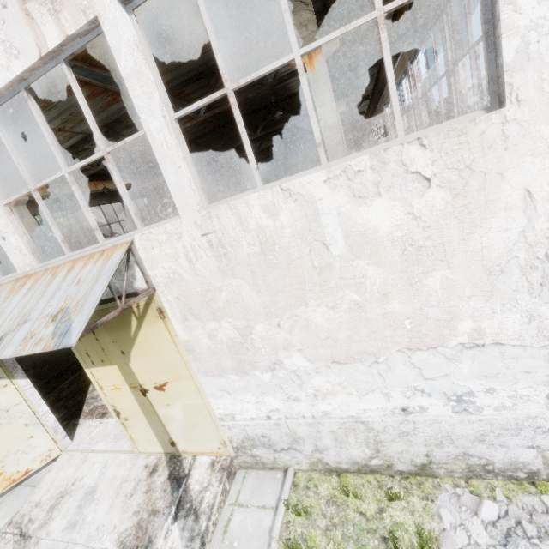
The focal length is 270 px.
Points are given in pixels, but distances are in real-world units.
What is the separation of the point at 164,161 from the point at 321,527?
6.31 meters

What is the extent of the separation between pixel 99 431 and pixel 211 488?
4.83 metres

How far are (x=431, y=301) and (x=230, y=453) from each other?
514cm

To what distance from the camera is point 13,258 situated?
5.45m

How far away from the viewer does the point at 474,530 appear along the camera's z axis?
390 centimetres

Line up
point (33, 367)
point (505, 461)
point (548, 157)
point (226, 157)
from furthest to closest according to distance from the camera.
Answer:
1. point (226, 157)
2. point (33, 367)
3. point (505, 461)
4. point (548, 157)

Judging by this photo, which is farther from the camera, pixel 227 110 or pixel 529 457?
pixel 227 110

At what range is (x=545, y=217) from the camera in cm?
302

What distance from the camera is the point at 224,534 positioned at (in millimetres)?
4918

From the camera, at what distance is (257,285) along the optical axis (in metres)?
4.25

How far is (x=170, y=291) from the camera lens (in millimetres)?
4730

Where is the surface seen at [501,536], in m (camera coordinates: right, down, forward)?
(3.13, 3.61, 3.79)

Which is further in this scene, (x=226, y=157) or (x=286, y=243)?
(x=226, y=157)

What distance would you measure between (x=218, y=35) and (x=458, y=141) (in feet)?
27.8

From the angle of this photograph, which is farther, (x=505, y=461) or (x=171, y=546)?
(x=171, y=546)

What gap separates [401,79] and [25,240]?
14.2 meters

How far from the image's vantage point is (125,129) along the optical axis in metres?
12.8

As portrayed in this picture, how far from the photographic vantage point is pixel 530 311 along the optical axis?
134 inches

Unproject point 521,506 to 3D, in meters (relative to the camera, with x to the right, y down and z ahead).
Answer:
(3.61, 3.40, 4.02)

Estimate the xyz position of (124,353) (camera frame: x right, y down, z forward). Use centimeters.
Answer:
(-305, 162, 560)

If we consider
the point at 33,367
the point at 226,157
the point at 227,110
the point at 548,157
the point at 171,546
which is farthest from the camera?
the point at 226,157

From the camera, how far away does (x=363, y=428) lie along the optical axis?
474 centimetres

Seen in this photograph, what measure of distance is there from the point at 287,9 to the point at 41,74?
3.74 metres
